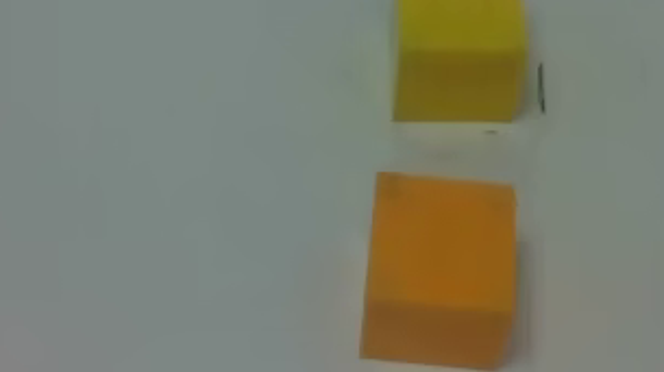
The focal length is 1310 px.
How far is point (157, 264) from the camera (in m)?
0.394
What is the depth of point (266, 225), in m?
0.403
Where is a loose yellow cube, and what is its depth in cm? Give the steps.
Pixel: (458, 38)
Endpoints: (397, 38), (527, 38)
Apparent size = 527 − 397 = 130 px
Physical size ≈ 4.0 cm
Distance from the camera = focal length × physical size / apparent size = 1310 × 4.0 / 130 = 40.3 cm
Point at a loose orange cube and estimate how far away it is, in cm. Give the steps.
Pixel: (440, 266)
Endpoints: (435, 363), (452, 181)
Apparent size = √((452 − 435)² + (363 − 181)²) = 183 px
Physical size ≈ 5.1 cm
Distance from the camera = focal length × physical size / apparent size = 1310 × 5.1 / 183 = 36.5 cm
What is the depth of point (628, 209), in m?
0.407
